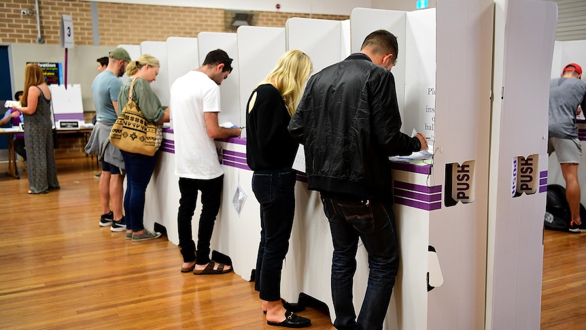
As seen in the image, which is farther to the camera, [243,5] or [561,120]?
[243,5]

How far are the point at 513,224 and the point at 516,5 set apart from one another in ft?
3.14

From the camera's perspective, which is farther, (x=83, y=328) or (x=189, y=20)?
(x=189, y=20)

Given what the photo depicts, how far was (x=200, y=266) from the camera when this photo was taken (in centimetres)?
354

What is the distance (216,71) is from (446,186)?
5.72 feet

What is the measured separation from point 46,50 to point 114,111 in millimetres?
5172

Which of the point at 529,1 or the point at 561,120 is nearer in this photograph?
the point at 529,1

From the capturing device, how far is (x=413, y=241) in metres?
2.18

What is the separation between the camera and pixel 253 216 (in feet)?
10.6

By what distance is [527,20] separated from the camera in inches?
88.4

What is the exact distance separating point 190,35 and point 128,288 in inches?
286

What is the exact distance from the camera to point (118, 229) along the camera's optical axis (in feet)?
15.4

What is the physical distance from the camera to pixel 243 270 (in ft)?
11.2

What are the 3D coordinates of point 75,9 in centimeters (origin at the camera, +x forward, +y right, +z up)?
(902, -373, 267)

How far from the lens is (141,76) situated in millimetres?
4020

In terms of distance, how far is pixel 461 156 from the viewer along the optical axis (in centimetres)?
222

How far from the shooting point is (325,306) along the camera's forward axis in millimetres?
2840

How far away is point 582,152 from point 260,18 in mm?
6972

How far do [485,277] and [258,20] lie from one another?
8692 millimetres

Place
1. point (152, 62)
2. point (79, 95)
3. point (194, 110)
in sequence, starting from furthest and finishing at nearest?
point (79, 95), point (152, 62), point (194, 110)

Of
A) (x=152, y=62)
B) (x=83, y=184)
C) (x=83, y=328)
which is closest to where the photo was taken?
(x=83, y=328)

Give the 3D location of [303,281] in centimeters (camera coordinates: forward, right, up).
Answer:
(292, 6, -65)

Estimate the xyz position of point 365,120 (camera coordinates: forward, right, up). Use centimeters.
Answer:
(206, 28, 18)
